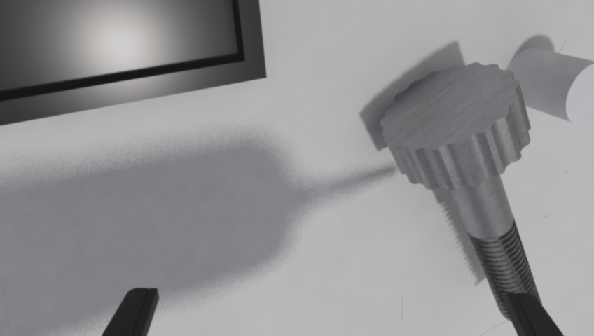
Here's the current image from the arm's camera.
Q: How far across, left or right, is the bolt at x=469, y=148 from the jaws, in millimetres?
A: right by 43 mm
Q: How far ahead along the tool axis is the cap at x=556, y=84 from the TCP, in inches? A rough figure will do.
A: approximately 3 in
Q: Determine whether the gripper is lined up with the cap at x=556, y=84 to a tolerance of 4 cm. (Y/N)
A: N
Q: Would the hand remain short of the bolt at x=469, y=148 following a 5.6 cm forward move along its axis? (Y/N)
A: N
